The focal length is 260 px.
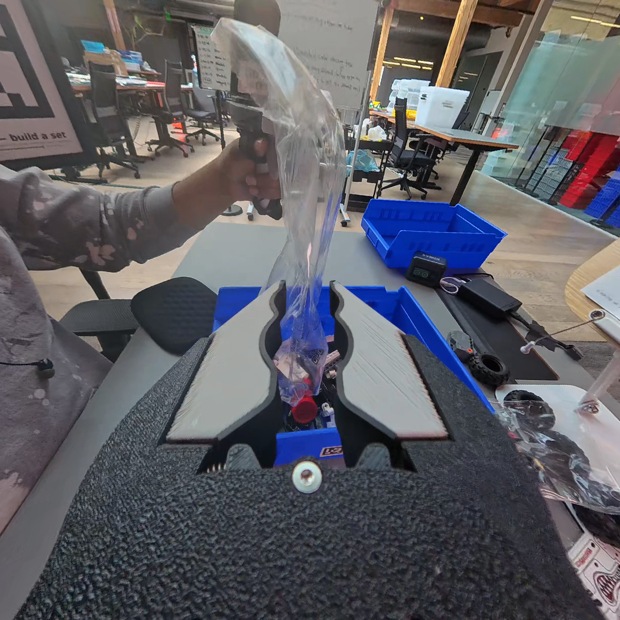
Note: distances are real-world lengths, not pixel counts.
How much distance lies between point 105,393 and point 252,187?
0.325m

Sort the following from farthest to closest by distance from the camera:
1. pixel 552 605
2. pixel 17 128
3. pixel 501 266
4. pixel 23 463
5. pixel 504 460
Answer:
1. pixel 501 266
2. pixel 17 128
3. pixel 23 463
4. pixel 504 460
5. pixel 552 605

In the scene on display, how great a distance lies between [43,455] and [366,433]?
1.196 ft

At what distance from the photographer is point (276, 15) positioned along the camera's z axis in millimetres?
264

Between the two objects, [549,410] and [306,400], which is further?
[549,410]

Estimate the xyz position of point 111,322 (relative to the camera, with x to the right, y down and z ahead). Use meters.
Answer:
(-0.388, 0.024, 0.510)

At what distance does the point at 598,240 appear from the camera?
2.952 meters

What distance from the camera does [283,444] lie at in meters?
0.223

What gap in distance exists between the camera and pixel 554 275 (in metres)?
2.176

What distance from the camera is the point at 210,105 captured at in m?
4.638

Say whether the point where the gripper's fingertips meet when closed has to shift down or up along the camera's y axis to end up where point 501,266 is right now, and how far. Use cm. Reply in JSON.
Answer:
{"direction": "up", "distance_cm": 34.8}

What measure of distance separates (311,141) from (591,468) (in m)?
0.468

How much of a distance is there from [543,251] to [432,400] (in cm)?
341.3

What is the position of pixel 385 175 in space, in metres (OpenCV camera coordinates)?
(1.241, -2.213, 4.281)

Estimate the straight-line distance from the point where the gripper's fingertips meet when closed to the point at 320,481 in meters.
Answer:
0.112

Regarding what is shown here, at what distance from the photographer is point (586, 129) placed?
348.0cm

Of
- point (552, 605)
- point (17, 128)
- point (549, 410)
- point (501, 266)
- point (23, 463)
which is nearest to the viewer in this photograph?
point (552, 605)

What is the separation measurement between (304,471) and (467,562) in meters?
0.030

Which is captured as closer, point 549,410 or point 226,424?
point 226,424

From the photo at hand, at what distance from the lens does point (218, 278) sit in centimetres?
54.8

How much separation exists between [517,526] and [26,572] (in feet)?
1.185

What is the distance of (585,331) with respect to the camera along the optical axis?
1.623 metres

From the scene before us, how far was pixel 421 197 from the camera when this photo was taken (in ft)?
11.552

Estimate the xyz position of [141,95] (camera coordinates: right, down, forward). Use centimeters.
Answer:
(-238.9, -304.8, 369.0)

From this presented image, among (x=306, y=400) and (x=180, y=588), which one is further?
(x=306, y=400)

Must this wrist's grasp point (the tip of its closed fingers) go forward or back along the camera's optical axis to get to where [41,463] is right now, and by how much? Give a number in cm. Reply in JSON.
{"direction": "forward", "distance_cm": 10.9}

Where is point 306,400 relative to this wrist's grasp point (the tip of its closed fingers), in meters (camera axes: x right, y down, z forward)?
(-0.004, 0.118, 0.145)
